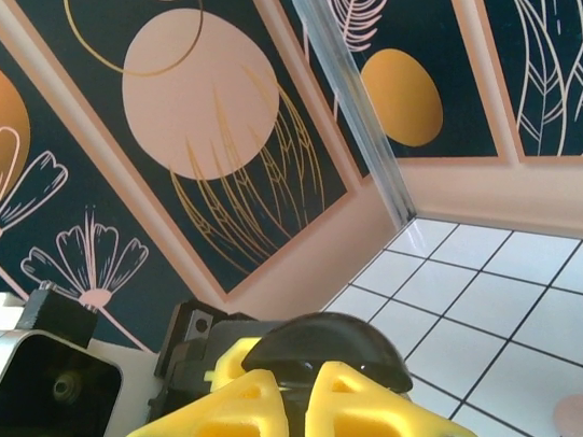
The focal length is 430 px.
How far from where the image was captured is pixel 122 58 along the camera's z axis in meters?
0.597

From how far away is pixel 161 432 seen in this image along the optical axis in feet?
0.209

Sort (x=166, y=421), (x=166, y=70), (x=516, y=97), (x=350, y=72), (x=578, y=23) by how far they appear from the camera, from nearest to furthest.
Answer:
(x=166, y=421) → (x=578, y=23) → (x=516, y=97) → (x=166, y=70) → (x=350, y=72)

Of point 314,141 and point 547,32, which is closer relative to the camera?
point 547,32

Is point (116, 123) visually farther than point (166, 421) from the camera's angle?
Yes

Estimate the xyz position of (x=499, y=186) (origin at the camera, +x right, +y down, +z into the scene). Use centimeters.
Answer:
(33.8, -5.1, 69.5)

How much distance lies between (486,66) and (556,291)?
0.313m

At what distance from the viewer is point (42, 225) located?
564 millimetres

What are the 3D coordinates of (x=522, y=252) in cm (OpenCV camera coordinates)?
(34.2, 5.0, 62.8)

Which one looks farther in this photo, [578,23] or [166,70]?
[166,70]

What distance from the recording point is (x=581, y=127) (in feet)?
1.782

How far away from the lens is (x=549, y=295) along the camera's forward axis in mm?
541

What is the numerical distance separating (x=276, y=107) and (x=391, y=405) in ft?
2.301

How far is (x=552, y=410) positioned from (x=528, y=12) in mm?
446

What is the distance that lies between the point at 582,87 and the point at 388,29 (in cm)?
28.7

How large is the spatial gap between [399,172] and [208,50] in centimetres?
42.9

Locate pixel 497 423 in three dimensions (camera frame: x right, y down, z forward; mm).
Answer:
(217, 217, 438)

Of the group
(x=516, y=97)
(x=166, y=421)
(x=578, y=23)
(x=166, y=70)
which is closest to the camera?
(x=166, y=421)

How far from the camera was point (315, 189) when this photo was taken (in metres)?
0.796

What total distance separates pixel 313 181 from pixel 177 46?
0.320 metres

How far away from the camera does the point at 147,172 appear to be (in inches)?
24.85

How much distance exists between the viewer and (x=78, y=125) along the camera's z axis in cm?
57.5

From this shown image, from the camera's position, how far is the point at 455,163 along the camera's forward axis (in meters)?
0.736
